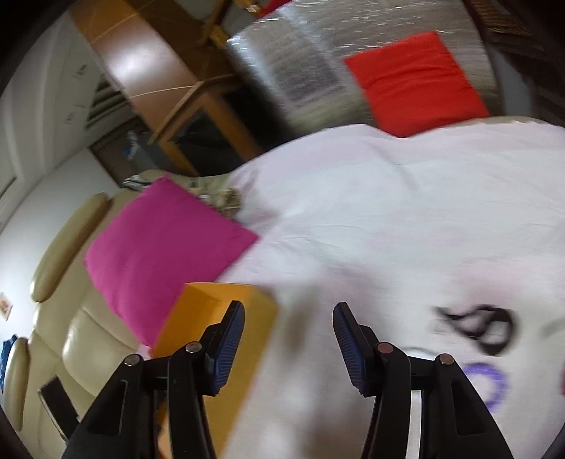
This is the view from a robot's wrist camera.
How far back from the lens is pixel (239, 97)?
72.9 cm

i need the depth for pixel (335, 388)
17.9 cm

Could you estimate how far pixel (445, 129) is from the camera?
36.2 cm

